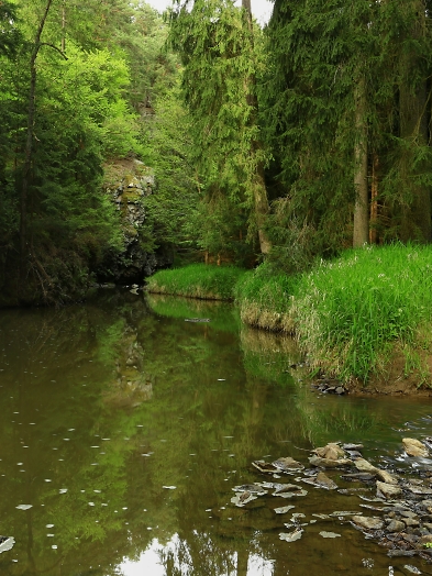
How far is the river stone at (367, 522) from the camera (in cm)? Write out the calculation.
Edge pixels: (350, 521), (383, 524)
Physical size ~ 24.8 cm
Size in pixels = sqrt((383 - 350)**2 + (524 - 521)**2) = 33 px
Focal length ~ 540 px
Depth = focal length * physical size / size in pixels = 540 * 24.8 / 33 = 405.8 cm
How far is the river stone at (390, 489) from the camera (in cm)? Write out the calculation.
Edge pixels: (376, 487), (402, 493)
Physical size ~ 22.5 cm
Size in pixels = sqrt((402 - 376)**2 + (493 - 487)**2) = 27 px
Depth = focal length * physical size / size in pixels = 540 * 22.5 / 27 = 450.0 cm
